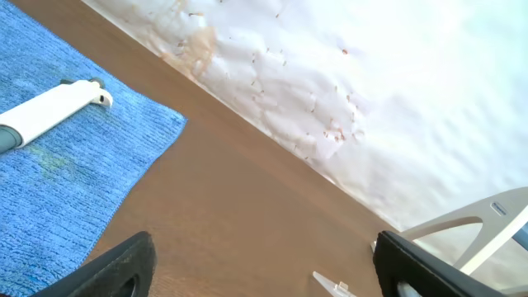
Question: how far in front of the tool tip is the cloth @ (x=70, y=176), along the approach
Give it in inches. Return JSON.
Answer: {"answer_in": 5.2}

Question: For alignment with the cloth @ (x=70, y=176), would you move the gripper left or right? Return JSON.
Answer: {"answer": "left"}

